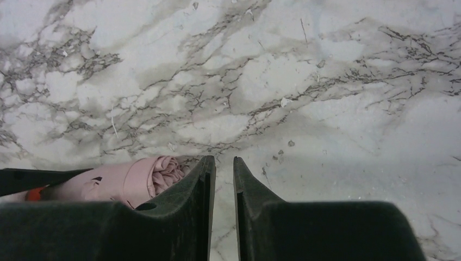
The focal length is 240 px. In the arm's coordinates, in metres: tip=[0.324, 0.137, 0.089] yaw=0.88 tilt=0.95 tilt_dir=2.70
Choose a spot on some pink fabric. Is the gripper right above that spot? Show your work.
Pink fabric: at (130, 182)
Spot straight below the gripper: (252, 155)
Error right in the picture ≈ -0.102 m
Error up in the picture ≈ -0.023 m
Picture right, in the arm's axes = (cos(yaw), sin(yaw)) = (cos(0.88), sin(0.88)) = (0.637, 0.771)
Picture up, in the arm's axes = (-sin(yaw), cos(yaw)) = (-0.771, 0.637)
Move = error right · picture right + error up · picture up = -0.102 · (0.637, 0.771) + (-0.023) · (-0.771, 0.637) = (-0.047, -0.093) m
Target = tip + move = (0.324, 0.137) + (-0.047, -0.093) = (0.277, 0.044) m
Length of the move = √((-0.047)² + (-0.093)²) = 0.104 m
Lined up (within 0.02 m)? 0.104 ≥ 0.02, so no
